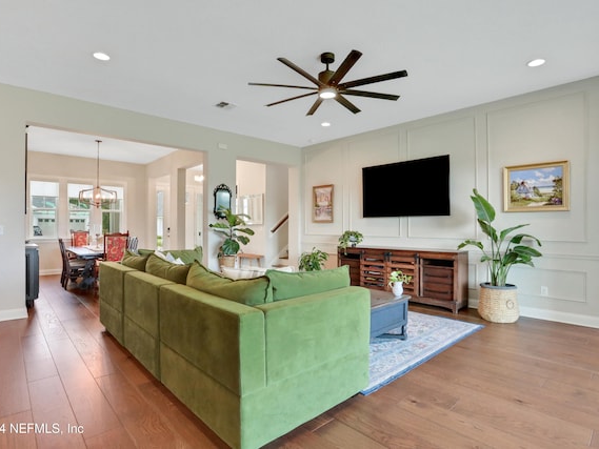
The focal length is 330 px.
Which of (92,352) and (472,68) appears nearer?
(92,352)

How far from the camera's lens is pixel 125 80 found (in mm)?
3926

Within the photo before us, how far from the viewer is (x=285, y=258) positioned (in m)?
8.02

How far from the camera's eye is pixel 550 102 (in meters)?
4.10

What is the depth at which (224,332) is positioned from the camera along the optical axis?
1.64 meters

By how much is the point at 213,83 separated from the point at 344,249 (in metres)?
3.33

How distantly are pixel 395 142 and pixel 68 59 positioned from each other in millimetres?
4621

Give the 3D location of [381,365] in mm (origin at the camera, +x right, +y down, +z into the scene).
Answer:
(686, 1175, 2740)

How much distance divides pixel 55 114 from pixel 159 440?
4.42 metres

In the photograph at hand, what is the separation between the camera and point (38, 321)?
4.01m

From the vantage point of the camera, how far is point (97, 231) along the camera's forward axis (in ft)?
29.2

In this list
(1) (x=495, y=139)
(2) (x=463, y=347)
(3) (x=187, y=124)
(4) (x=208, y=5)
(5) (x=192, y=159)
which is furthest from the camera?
(5) (x=192, y=159)

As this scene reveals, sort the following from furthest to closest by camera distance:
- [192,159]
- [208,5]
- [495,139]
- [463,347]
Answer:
[192,159] → [495,139] → [463,347] → [208,5]

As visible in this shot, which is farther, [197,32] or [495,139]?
[495,139]

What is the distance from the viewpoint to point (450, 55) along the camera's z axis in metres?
3.30

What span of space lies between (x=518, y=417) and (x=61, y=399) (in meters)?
2.95

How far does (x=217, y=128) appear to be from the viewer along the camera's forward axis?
233 inches

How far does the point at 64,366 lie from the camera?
275cm

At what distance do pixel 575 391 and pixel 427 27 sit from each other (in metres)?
3.07

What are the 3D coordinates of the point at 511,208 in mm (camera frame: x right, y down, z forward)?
(2851, -213, 4399)

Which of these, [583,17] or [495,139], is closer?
[583,17]

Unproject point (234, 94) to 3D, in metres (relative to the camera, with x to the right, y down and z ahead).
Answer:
(-0.85, -1.71, 4.34)

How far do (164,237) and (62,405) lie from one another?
25.8 ft
